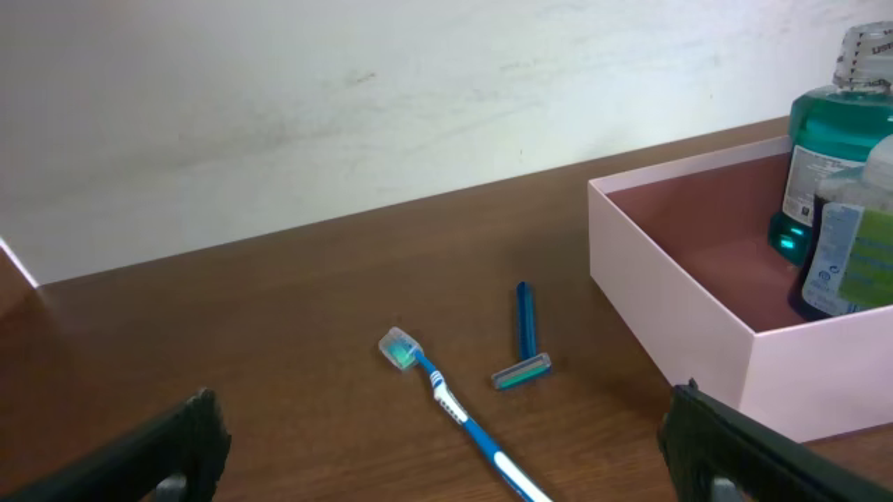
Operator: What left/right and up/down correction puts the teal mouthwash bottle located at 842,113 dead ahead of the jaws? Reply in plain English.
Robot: The alignment correction needed for the teal mouthwash bottle located at 842,113 in the tool frame is 0.257 m right and 0.025 m up.
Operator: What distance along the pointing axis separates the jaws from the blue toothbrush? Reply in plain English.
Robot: Only counting the approach direction, the blue toothbrush is forward of the fingertip plane by 0.214 m.
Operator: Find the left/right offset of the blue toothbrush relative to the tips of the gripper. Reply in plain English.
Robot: The side-to-side move that centers the gripper on the blue toothbrush is 0.036 m left.
